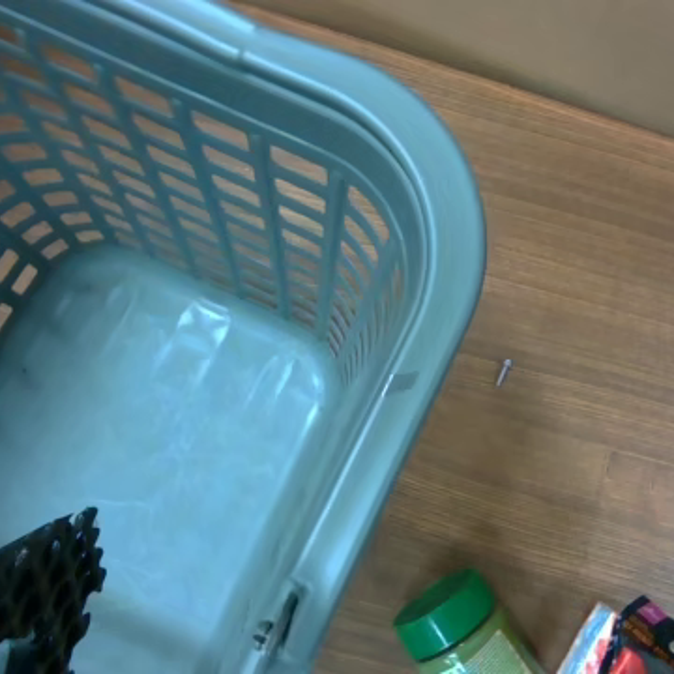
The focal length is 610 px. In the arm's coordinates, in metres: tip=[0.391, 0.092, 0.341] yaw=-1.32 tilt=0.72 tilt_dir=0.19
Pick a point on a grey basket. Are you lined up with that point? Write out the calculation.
Grey basket: at (58, 150)
Where the gripper would land, going straight down: (370, 532)
Offset right in the picture ≈ -0.169 m
Offset up in the picture ≈ 0.191 m
Picture right, in the arm's axes = (cos(yaw), sin(yaw)) = (cos(-1.32), sin(-1.32)) = (0.248, -0.969)
Picture up, in the arm's axes = (-sin(yaw), cos(yaw)) = (0.969, 0.248)
Move = offset right * picture right + offset up * picture up = -0.169 * (0.248, -0.969) + 0.191 * (0.969, 0.248) = (0.143, 0.211) m
New position = tip + move = (0.391, 0.092) + (0.143, 0.211) = (0.534, 0.303) m
Distance to move = sqrt(0.143^2 + 0.211^2) = 0.255 m
Lined up (within 0.02 m)? 0.255 >= 0.02, so no
